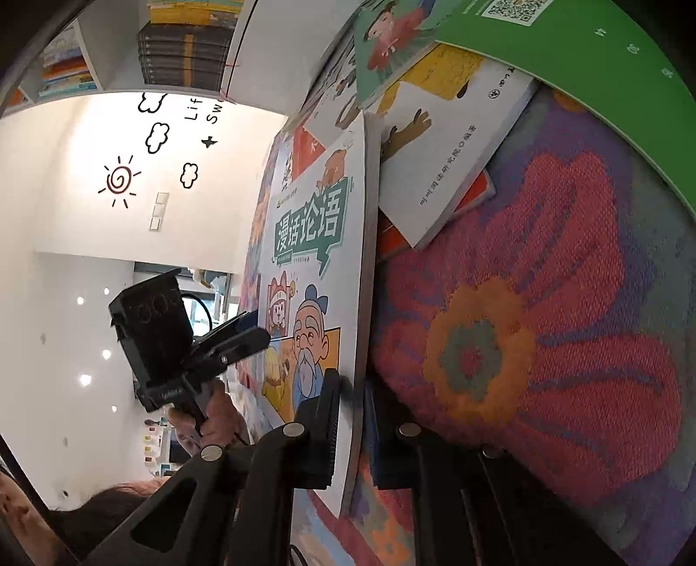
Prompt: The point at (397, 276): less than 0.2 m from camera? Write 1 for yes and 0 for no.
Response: 1

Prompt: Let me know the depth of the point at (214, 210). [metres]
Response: 1.47 m from the camera.

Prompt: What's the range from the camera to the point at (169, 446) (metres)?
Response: 3.23 m, roughly.

